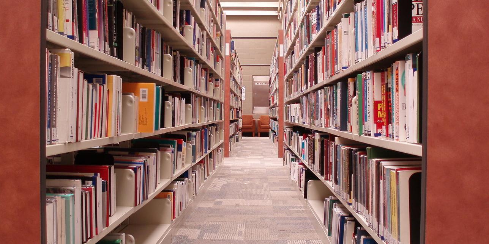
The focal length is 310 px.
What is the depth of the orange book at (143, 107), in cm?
162.2
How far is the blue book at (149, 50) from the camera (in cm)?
181.2
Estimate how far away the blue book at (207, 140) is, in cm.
342.0
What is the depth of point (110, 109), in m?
1.242
